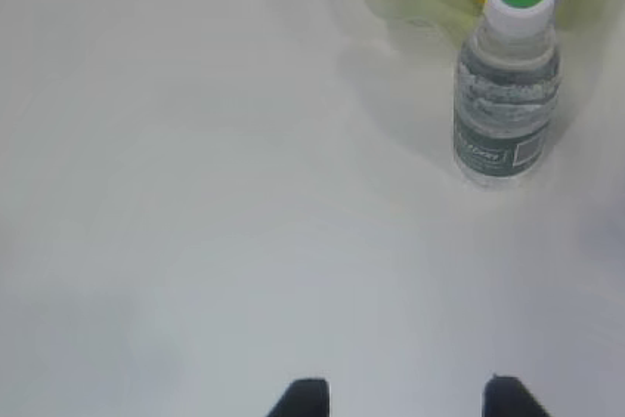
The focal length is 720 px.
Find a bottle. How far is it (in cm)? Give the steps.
Location: (510, 59)
Opposite edges: (455, 74), (559, 74)
Apparent span = 559 - 455 = 104 px
Actual span ≈ 5.4 cm
Depth = focal length * actual span / apparent span = 720 * 5.4 / 104 = 37.4 cm
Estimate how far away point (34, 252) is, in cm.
50.3
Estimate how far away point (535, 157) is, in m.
0.46
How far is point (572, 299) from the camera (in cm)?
46.0
